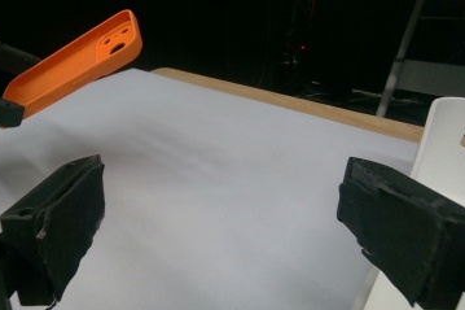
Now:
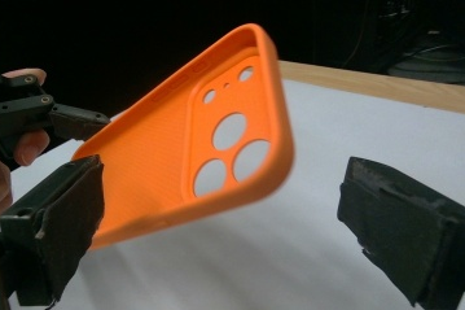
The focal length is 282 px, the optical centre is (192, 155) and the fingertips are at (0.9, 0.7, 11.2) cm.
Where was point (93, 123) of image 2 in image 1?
[31, 59]
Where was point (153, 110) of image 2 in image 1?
[73, 53]
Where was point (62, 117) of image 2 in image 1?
[8, 52]
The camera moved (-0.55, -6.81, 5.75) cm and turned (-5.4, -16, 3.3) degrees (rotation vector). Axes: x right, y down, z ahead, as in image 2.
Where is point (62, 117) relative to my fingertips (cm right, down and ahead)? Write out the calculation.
In image 1: (8, 52)
Lens distortion: small
Corrected for the turn = (8, 52) rotated by (5.4, 16, -3.3) degrees = (95, 44)
Parallax in y = 44 - 117 = -73 px
Pixels from centre = 44 - 155 = -111 px
Depth = (focal length * move down - pixels from centre * move ahead) / parallax = (282 * (-6.81) - (-111) * 5.75) / (-73) = (-1920.42 - (-638.25)) / (-73) = -1282.17 / (-73) = 17.6 cm
Right of the camera = (x - centre x) * depth / focal length = (62 - 192) * 17.6 / 282 = -8.1 cm
Down from the camera = (y - centre y) * depth / focal length = (117 - 155) * 17.6 / 282 = -2.4 cm
From the fingertips = (right, down, depth) - fingertips = (-8.1, -2.4, 17.6) - (0.9, 0.7, 11.2) = (-9.0, -3.1, 6.4) cm
Would the fingertips close on that exact spot? no
